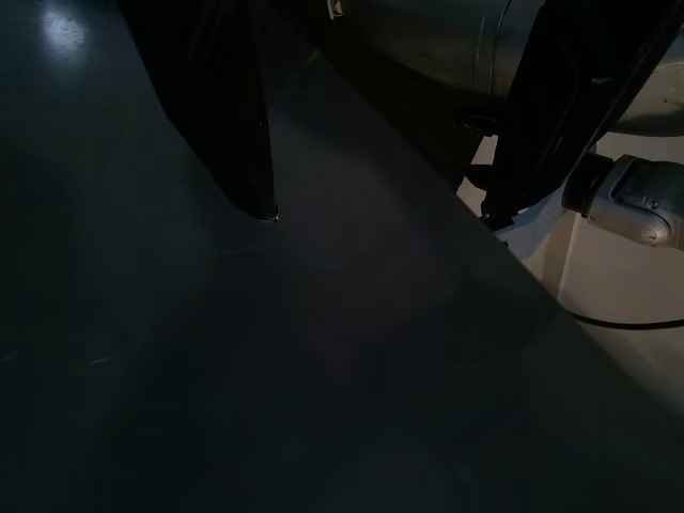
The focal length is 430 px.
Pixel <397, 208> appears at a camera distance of 135 mm.
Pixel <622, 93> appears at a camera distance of 74 mm.
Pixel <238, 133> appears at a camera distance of 91 mm.
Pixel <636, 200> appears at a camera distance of 327 mm.
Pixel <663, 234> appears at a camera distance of 316 mm.
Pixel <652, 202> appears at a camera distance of 320 mm.
